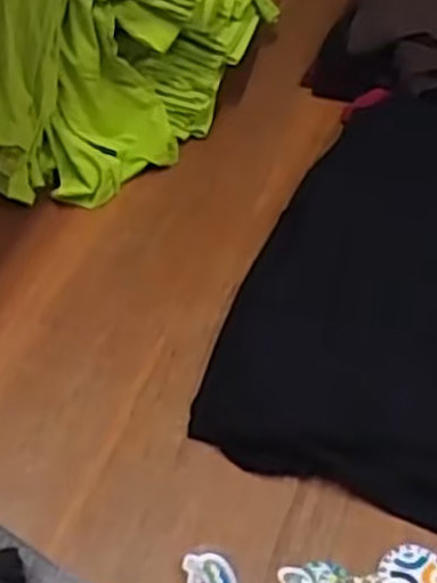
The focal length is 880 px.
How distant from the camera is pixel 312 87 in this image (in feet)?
4.021

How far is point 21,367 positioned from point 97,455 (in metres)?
0.137

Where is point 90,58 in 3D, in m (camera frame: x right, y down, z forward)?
(-0.152, -0.278, 1.025)

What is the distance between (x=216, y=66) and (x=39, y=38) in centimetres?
26.8

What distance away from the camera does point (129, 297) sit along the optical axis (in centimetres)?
97.8

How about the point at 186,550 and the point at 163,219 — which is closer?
the point at 186,550

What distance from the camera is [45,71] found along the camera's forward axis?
0.990 m

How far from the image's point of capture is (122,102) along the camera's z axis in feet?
3.550

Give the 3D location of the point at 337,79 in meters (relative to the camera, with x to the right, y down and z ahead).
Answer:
(0.158, -0.286, 1.188)

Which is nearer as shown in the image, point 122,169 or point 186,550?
point 186,550

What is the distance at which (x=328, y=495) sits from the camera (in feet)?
2.648

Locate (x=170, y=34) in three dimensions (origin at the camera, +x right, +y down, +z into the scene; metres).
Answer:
(-0.058, -0.310, 1.046)

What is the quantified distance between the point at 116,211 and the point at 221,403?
0.301 meters

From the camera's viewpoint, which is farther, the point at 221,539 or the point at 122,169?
the point at 122,169

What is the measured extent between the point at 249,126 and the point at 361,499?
1.812 feet

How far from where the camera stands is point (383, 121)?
1178mm

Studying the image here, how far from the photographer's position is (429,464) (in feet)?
2.606

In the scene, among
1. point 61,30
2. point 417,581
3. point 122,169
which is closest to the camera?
point 417,581

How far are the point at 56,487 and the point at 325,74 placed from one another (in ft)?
2.208

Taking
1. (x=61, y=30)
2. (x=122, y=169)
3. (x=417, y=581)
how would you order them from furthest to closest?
(x=122, y=169) → (x=61, y=30) → (x=417, y=581)

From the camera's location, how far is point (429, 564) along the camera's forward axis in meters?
0.760

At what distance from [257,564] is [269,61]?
0.750 metres

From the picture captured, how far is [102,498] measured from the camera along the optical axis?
0.800 metres
